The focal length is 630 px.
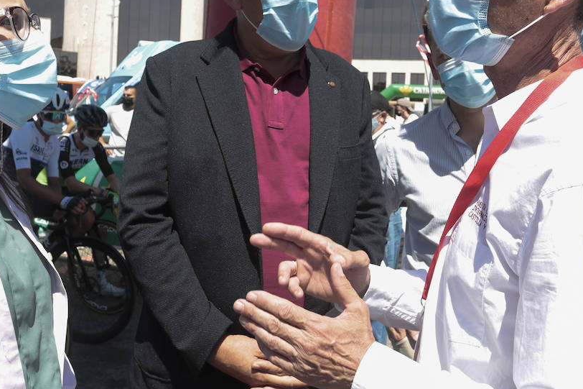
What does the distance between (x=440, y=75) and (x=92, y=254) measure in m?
3.80

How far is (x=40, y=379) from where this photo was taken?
1.50m

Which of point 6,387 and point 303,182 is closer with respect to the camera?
point 6,387

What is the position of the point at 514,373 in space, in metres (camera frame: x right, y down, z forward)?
(0.39, 0.32, 1.15)

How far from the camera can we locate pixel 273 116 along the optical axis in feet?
6.46

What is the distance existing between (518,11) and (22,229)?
53.1 inches

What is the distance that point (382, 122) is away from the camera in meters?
8.92

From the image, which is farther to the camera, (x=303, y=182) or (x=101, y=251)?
(x=101, y=251)

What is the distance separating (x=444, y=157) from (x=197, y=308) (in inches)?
68.7

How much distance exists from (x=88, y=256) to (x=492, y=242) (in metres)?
4.97

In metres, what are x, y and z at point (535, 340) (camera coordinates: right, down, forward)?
(0.41, 0.25, 1.11)

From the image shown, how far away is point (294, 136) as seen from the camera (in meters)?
1.97

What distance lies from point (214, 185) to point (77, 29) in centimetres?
5248

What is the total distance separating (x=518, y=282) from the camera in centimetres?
122

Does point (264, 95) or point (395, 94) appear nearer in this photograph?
point (264, 95)

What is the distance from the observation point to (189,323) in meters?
1.71

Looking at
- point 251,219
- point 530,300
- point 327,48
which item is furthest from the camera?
point 327,48

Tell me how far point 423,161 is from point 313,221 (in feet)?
4.44

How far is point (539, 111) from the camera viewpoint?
131cm

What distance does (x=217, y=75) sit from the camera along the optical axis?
1.93 metres

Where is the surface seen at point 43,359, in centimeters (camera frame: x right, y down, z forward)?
(-62, 41, 152)

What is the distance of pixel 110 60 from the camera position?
5018 centimetres

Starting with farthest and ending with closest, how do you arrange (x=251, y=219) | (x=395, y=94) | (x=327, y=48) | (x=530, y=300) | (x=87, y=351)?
1. (x=395, y=94)
2. (x=87, y=351)
3. (x=327, y=48)
4. (x=251, y=219)
5. (x=530, y=300)
